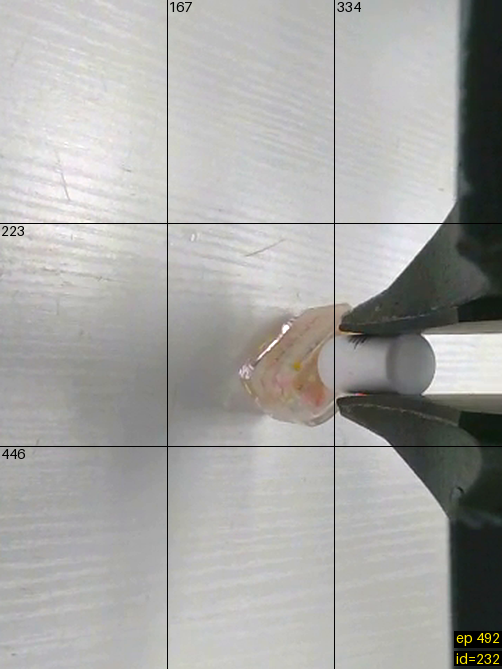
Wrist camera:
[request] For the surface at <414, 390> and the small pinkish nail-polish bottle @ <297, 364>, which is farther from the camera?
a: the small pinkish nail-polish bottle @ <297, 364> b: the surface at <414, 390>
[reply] a
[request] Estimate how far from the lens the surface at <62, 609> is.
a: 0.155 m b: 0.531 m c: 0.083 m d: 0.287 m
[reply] a
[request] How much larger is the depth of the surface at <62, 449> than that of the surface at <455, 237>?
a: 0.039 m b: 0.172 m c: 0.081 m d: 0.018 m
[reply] c
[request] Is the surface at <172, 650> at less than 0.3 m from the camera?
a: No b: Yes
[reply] b
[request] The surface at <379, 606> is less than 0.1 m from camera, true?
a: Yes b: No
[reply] b
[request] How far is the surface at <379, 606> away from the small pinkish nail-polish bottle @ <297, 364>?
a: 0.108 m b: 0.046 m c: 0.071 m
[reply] a
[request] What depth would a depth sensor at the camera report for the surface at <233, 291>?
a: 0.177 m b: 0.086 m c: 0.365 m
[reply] a
